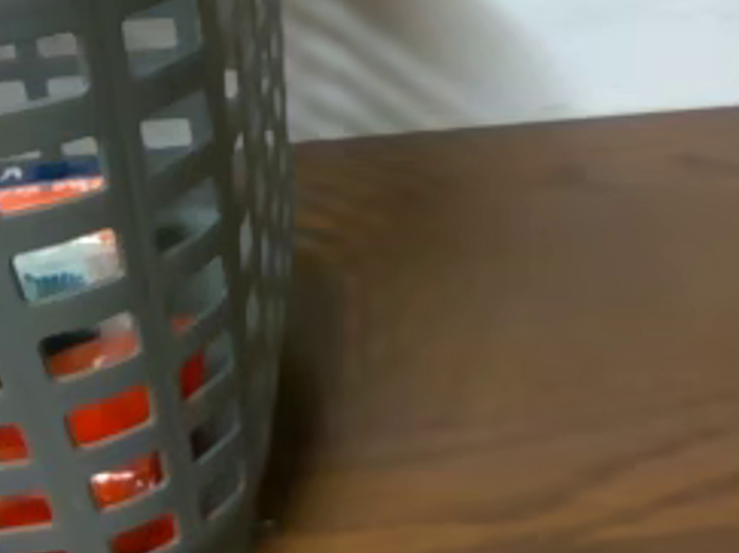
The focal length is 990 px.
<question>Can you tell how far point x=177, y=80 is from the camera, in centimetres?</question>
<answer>Looks like 22.4 cm.</answer>
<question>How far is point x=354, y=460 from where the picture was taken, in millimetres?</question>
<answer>377 mm from the camera.</answer>
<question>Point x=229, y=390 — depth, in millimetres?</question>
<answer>Maybe 281 mm.</answer>
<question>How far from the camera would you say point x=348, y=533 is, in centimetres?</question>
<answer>Somewhere near 34.5 cm.</answer>
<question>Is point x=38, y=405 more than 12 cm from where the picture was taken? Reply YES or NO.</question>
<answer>YES</answer>
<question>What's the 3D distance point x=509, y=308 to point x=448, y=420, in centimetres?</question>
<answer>approx 8.1 cm</answer>
